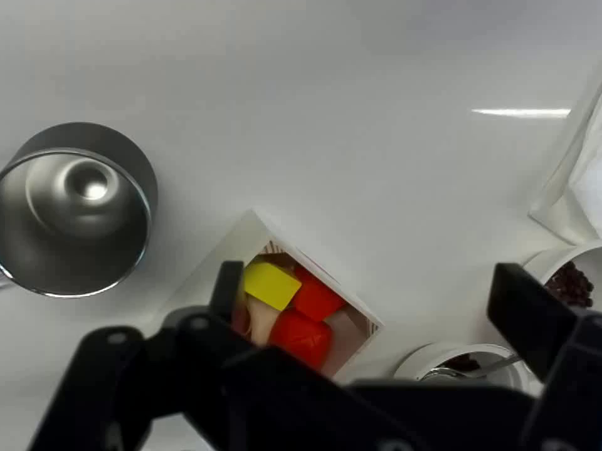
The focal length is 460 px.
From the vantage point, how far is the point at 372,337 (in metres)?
0.360

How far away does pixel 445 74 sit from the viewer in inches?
14.66

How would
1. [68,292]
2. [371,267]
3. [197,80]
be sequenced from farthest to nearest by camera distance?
[371,267]
[197,80]
[68,292]

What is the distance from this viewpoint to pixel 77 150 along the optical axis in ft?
0.756

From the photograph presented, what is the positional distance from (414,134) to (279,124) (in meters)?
0.114

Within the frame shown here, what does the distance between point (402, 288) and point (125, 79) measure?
291 mm

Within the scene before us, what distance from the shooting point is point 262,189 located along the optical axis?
35.8 centimetres

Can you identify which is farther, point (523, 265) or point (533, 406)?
point (523, 265)

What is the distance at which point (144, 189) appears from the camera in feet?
0.886

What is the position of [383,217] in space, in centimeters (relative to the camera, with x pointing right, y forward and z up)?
(7.0, 39.8, 0.7)

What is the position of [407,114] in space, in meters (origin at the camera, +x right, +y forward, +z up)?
(0.085, 0.374, 0.089)

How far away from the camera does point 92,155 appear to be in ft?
0.772

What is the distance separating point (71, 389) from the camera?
89 millimetres

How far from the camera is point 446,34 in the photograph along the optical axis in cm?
36.1

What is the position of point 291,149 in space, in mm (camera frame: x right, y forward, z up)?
(-8, 354, 59)

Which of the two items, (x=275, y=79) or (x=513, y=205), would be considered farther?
(x=513, y=205)

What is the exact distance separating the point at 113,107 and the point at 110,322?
6.61 inches

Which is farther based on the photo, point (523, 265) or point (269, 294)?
point (523, 265)

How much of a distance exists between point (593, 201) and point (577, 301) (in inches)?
4.10

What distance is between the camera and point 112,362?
0.317 ft

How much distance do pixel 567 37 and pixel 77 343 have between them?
472 mm

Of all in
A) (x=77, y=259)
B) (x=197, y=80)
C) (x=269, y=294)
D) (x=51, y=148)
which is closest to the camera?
(x=51, y=148)

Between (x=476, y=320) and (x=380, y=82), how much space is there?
10.18 inches
